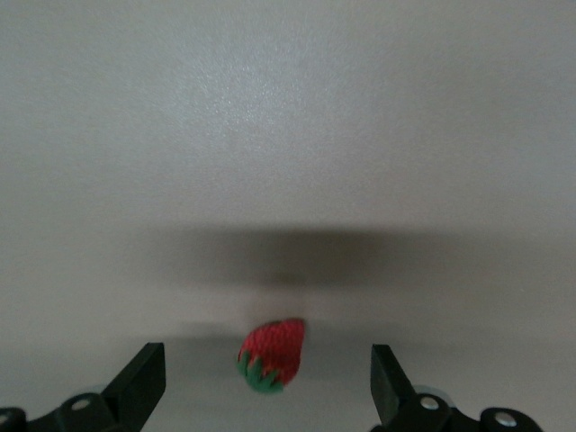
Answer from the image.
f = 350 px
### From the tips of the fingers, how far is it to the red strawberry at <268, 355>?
0.6cm

